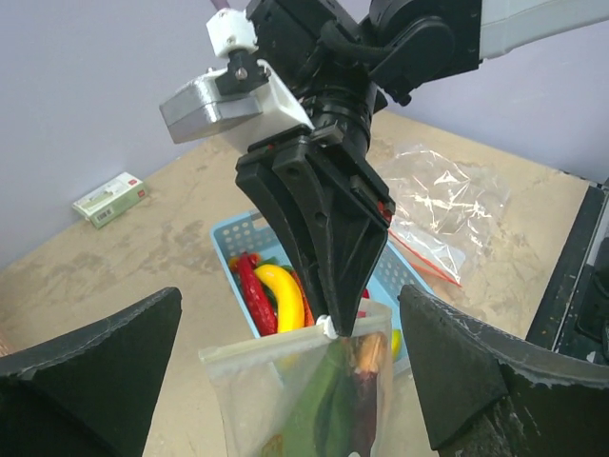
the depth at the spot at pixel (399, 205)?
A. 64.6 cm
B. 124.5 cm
A. 64.6 cm
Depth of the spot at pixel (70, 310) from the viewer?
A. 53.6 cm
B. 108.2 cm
A. 53.6 cm
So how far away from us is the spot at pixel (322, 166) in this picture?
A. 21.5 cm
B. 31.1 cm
A. 21.5 cm
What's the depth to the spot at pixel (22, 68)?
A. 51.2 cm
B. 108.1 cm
A. 51.2 cm
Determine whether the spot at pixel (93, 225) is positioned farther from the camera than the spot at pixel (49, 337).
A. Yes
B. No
A. Yes
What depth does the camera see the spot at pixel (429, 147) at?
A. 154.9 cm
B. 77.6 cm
B. 77.6 cm
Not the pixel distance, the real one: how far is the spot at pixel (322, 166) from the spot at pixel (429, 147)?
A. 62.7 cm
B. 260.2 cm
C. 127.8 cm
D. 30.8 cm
A. 62.7 cm
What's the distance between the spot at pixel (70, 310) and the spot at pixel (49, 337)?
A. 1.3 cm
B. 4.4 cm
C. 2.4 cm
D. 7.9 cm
B. 4.4 cm
